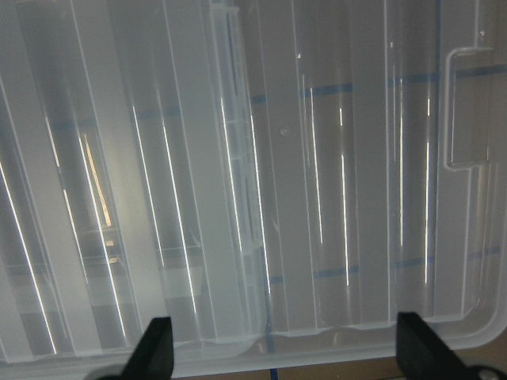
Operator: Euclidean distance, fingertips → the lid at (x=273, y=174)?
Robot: It's 0.137 m.
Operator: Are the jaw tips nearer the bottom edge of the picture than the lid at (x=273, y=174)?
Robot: Yes.
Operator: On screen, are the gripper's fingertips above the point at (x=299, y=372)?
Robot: Yes.
